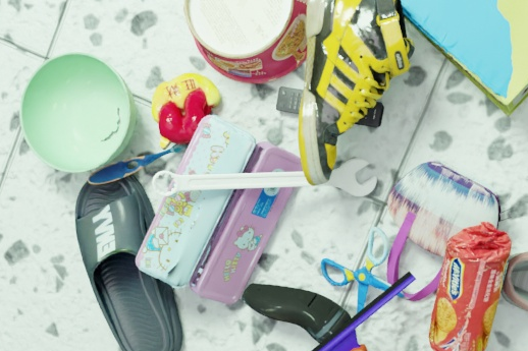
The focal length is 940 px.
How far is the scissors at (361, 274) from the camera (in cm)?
115.8
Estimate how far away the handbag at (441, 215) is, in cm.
113.7
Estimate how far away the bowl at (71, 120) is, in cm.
120.2
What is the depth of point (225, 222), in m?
1.130
